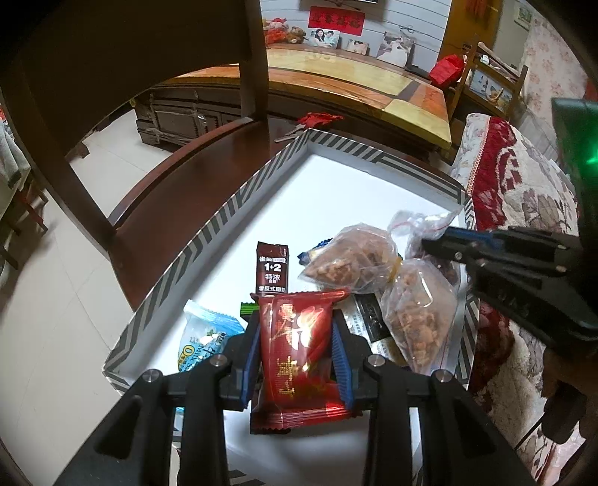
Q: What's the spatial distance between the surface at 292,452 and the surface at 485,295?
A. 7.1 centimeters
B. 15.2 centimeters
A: B.
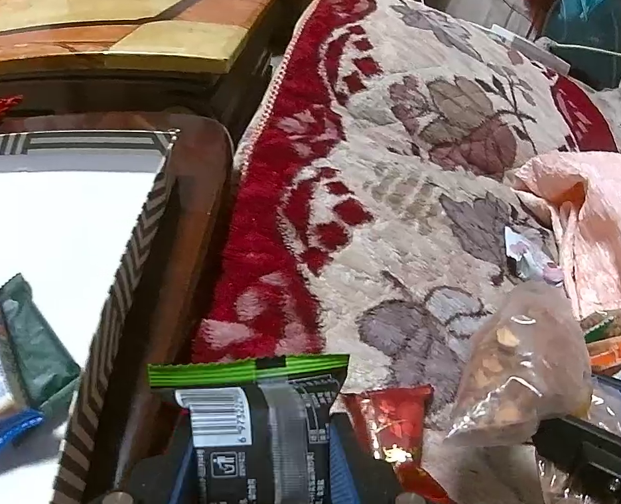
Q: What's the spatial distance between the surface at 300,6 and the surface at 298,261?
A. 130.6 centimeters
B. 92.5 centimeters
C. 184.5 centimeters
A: A.
